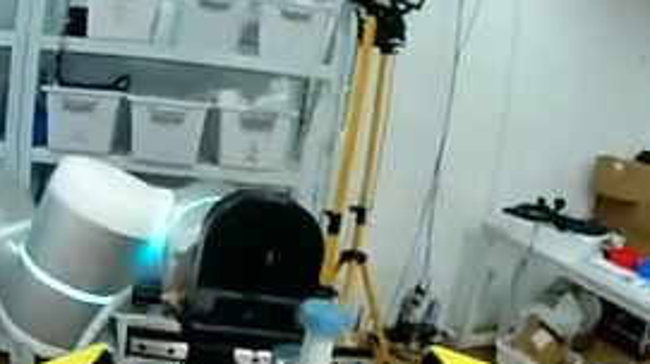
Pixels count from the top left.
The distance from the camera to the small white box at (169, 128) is 1.74 metres.
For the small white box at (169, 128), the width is 0.24 metres.
